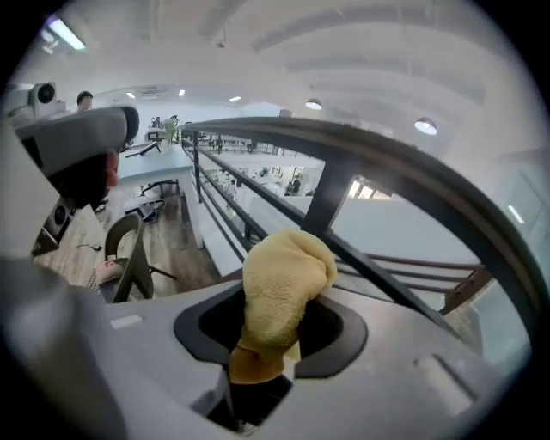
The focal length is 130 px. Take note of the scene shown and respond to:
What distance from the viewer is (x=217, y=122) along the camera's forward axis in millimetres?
528

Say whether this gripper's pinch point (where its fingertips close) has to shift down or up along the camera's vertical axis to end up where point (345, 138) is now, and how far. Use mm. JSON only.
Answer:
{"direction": "up", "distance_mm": 184}

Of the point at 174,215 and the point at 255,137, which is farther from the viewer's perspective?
the point at 174,215

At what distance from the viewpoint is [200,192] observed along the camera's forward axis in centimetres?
143.4

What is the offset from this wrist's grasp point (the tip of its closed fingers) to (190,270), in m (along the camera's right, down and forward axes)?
(-0.676, 0.385, 0.824)

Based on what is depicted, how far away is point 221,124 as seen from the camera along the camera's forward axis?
50.0 centimetres

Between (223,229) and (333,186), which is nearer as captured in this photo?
(333,186)

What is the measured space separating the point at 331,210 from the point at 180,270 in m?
1.185

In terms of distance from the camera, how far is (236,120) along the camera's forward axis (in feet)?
1.332

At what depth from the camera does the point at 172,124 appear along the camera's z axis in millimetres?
755

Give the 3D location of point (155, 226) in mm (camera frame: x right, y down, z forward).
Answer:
(-1329, 103, 1172)

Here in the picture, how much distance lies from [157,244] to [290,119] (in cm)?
147.5

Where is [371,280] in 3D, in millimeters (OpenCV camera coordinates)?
(208, 133, 220)

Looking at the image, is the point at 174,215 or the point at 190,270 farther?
the point at 174,215

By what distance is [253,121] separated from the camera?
1.105ft

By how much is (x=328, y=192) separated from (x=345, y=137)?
0.358 feet

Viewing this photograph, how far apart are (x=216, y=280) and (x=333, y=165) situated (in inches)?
42.41

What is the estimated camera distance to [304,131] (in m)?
0.234

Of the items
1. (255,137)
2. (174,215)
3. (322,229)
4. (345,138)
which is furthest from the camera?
(174,215)

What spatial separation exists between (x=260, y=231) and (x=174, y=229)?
1.235 metres

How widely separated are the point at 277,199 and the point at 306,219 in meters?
0.127

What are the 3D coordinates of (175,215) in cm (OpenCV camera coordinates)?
(-120.7, -2.6, 140.0)

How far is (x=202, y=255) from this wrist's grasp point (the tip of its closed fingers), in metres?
1.184

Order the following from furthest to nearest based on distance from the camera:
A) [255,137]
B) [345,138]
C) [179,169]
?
[179,169] > [255,137] > [345,138]

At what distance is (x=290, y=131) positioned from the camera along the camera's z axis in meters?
0.257

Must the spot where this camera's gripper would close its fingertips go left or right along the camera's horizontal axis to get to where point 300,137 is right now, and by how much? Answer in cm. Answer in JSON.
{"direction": "right", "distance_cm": 6.4}

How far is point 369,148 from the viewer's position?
15.8 cm
